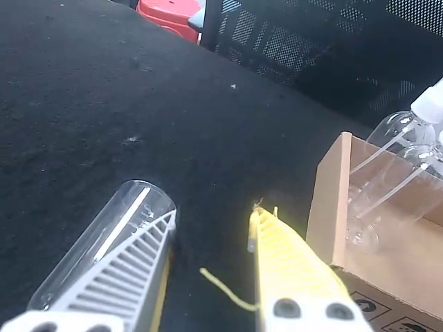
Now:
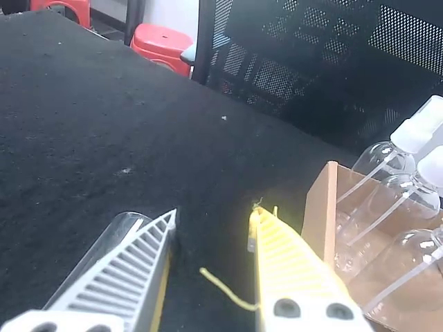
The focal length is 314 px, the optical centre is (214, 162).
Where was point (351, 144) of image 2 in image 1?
[362, 118]
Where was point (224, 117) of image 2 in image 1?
[234, 86]
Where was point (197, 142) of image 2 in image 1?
[205, 111]
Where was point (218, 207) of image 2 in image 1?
[226, 178]
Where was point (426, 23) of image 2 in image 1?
out of view
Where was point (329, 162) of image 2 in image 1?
[343, 133]
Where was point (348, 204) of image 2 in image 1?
[360, 177]
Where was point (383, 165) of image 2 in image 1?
[398, 137]
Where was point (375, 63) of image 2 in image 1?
[393, 31]
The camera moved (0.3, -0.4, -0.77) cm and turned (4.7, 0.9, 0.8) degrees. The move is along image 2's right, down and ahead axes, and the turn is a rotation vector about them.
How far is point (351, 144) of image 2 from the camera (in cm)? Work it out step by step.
In image 1: (362, 118)
Lens distortion: small
Corrected for the turn = (362, 118) rotated by (-4.7, -0.9, -0.8) degrees = (354, 142)
Shift in x = 354 − 351 = 3 px, too small to triangulate
Depth by eye ≈ 57.3 cm
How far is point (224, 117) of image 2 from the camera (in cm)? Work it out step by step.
In image 1: (234, 86)
Lens distortion: small
Corrected for the turn = (234, 86) rotated by (-4.7, -0.9, -0.8) degrees = (228, 113)
Shift in x = 228 − 224 = 4 px, too small to triangulate
Depth by eye ≈ 37.7 cm
